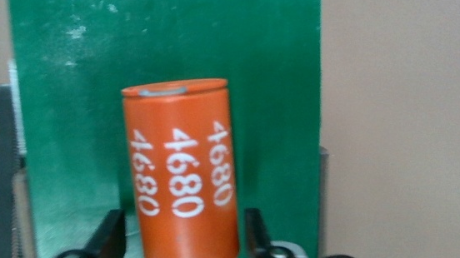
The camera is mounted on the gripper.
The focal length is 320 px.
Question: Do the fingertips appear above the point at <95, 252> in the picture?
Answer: Yes.

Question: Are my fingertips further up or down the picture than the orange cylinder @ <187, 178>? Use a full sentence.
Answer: The fingertips are further down in the picture.

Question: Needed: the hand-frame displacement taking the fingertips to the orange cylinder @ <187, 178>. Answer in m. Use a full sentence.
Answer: To touch the orange cylinder @ <187, 178>, the robot must shift its gripper 0.003 m right, 0.036 m up and 0.036 m back.

